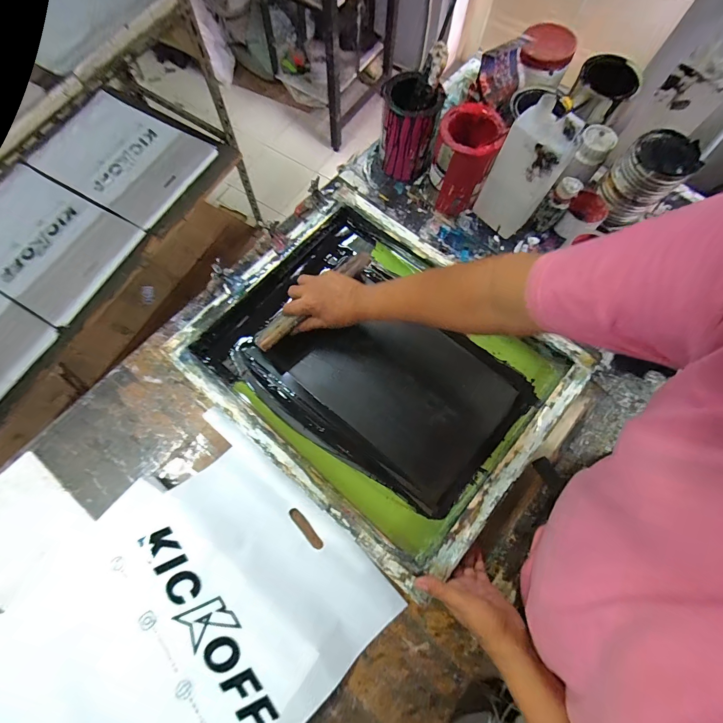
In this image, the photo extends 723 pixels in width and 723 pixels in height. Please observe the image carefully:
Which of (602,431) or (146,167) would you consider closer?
(602,431)

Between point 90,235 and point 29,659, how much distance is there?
42.74 inches

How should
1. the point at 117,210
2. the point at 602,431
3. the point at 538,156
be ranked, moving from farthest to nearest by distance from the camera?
the point at 117,210
the point at 602,431
the point at 538,156

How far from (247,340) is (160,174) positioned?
92.6 cm

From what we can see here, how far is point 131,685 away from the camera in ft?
1.458

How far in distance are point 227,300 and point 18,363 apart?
40.62 inches

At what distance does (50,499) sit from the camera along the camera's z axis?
560mm

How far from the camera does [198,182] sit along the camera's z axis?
3.969 ft

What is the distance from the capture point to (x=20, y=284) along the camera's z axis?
1053 mm

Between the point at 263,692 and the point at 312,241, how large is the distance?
69.4cm

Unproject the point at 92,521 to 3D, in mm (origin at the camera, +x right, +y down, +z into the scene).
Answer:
(-418, 248, 543)

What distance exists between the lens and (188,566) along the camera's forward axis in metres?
0.501

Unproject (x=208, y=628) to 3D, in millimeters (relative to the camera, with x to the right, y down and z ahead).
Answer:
(-209, 363, 476)

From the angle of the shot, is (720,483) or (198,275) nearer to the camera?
(720,483)

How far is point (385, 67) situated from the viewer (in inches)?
69.78

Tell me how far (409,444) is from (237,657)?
14.66 inches

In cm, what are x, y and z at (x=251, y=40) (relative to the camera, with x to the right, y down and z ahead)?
(-53.7, -156.5, 170.6)

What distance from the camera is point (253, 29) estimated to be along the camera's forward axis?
1.659 m

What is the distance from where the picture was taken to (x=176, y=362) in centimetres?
57.9

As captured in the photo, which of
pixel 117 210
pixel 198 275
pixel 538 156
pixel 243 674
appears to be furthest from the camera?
pixel 198 275

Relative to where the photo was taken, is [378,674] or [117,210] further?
[117,210]

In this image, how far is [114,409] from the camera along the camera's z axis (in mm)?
604

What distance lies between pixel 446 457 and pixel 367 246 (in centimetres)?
41.7
